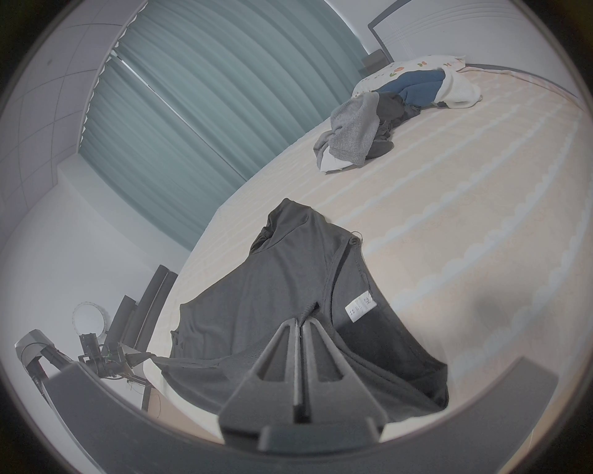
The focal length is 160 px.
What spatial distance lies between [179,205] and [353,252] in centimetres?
226.4

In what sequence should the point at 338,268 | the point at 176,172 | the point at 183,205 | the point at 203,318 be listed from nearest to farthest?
1. the point at 338,268
2. the point at 203,318
3. the point at 176,172
4. the point at 183,205

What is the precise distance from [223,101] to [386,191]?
1.629m

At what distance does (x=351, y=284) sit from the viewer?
0.180 m

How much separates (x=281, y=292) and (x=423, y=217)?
0.224 metres

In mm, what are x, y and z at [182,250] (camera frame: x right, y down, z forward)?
(-1790, 200, 2182)

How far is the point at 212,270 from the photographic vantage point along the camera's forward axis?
511 millimetres

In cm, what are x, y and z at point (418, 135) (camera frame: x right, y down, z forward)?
(26.3, -22.0, 25.6)

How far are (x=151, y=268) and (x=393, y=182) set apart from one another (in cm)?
263.7

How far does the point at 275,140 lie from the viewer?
136.7 cm

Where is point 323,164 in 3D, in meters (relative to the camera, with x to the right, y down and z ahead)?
(0.069, -0.188, 0.387)

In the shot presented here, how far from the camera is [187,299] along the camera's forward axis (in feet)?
1.686

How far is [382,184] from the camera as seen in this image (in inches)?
9.67

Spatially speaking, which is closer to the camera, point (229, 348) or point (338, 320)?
point (338, 320)

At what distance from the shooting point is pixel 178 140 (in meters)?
1.248

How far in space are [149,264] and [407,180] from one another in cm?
267.2

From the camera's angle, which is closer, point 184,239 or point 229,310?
point 229,310

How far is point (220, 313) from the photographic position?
0.310 meters

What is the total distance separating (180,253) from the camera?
2.133 meters

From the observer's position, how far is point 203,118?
115.6cm

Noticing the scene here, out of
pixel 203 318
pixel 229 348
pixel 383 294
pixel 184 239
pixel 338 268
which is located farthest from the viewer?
pixel 184 239

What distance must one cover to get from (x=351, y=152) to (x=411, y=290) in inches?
11.16
